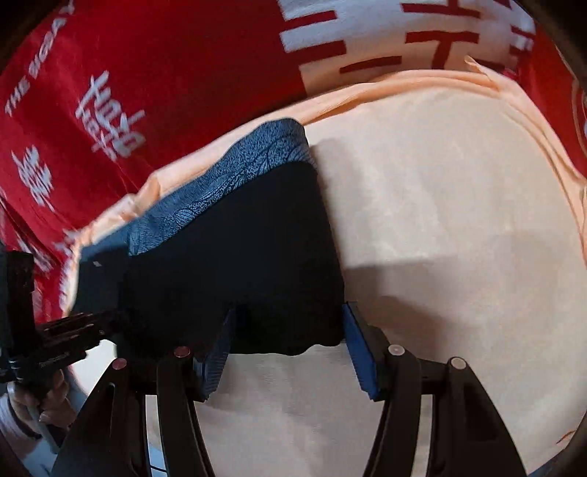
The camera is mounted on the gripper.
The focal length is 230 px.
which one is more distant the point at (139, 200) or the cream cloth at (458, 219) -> The point at (139, 200) sits farther back.
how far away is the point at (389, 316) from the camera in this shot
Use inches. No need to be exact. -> The camera is 6 in from the point at (389, 316).
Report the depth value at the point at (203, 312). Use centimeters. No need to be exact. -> It's 15 cm away.
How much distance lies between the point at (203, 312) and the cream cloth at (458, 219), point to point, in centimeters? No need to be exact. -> ~20 cm
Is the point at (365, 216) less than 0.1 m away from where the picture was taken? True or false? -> false
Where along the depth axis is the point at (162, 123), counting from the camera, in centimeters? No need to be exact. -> It's 24 cm away.
